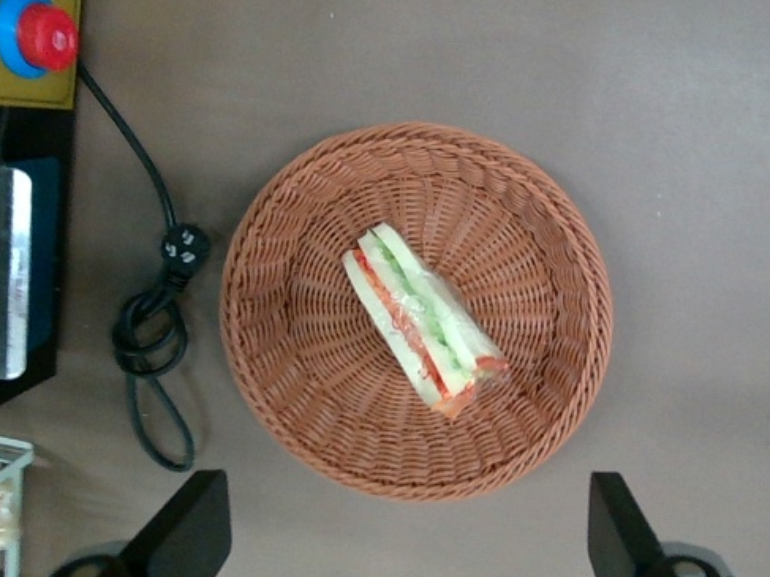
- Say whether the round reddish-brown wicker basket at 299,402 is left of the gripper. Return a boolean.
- true
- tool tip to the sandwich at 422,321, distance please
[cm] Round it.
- 25 cm
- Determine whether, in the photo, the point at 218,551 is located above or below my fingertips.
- below
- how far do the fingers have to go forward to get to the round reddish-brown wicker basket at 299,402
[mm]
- 328 mm
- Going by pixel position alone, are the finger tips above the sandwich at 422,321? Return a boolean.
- false
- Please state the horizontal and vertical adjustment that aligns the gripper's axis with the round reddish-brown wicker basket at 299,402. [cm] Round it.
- left by 12 cm, down by 10 cm
